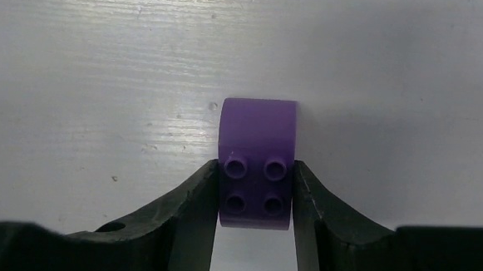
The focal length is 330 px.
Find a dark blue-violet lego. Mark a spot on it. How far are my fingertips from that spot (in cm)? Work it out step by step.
Where the fingertips would meet: at (256, 169), depth ~ 14.9 cm
Dark blue-violet lego: at (258, 128), depth ~ 13.5 cm
Ahead = object depth - fingertip depth = 13.5 - 14.9 = -1.4 cm
Right of the fingertips ~ 0.1 cm
Down from the fingertips ~ -1.9 cm
Distance = sqrt(ahead**2 + right**2 + down**2) = sqrt((-1.4)**2 + 0.1**2 + (-1.9)**2) = 2.4 cm
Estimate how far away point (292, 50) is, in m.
0.14
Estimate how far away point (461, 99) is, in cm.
14.3
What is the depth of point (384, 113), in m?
0.14
